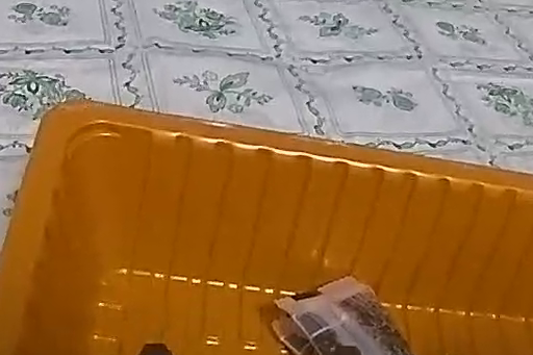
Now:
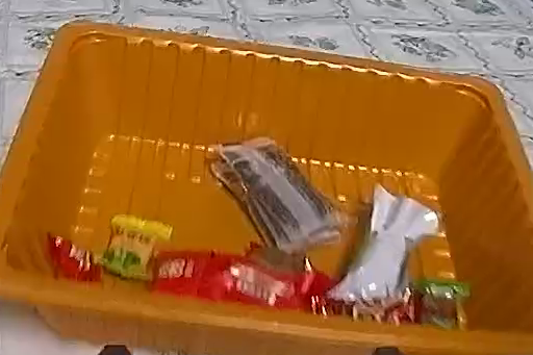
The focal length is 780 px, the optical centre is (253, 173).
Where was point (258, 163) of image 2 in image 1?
[347, 332]
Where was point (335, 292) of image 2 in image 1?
out of view
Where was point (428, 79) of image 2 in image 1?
out of view
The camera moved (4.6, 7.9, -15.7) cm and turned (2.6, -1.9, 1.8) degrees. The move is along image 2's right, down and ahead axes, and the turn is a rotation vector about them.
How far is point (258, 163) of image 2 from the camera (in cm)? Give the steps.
Same point in image 1: (347, 332)
Lens distortion: small
With the camera's turn undone = (347, 332) rotated by (-2.6, 1.9, -1.8) degrees = (380, 367)
Parallax in y = 367 - 163 = 204 px
Pixels from centre = 367 - 173 = 194 px
Depth = (focal length · move down - pixels from centre · move ahead) / parallax = (780 · 7.9 - 194 · (-15.7)) / 204 = (6162 - (-3045.8)) / 204 = 9207.8 / 204 = 45.1 cm
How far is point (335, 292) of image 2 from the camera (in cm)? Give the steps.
Same point in image 1: out of view, so can't triangulate
Depth ≈ 37.9 cm
